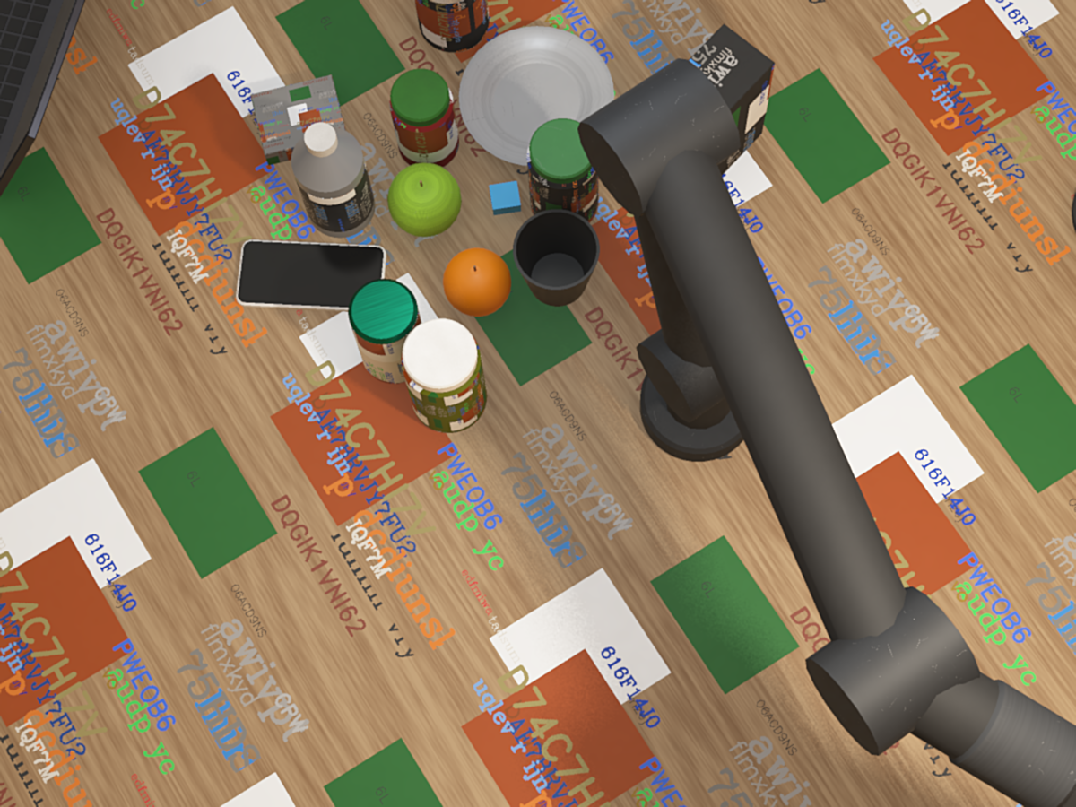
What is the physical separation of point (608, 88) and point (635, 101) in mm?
541

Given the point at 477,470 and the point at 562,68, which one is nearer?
the point at 477,470

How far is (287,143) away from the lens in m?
1.99

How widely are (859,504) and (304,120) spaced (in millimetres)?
826

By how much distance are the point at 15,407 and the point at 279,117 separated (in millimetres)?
395

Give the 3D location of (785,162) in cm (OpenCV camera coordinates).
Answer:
(25.2, -24.6, 199.3)

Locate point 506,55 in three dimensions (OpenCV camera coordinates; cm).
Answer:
(-3.3, -36.2, 202.8)

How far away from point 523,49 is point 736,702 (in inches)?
27.91

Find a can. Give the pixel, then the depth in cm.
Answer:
[383,325], 181.9 cm

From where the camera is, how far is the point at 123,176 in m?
2.01

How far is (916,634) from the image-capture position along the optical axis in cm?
138.7

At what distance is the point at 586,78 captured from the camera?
2.02 meters

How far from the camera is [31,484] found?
190.9cm

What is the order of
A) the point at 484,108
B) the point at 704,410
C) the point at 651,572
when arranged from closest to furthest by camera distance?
the point at 704,410, the point at 651,572, the point at 484,108

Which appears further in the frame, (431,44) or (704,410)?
(431,44)

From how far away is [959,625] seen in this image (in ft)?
6.04

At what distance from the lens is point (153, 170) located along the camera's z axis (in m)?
2.01

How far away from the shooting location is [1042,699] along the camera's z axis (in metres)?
1.82
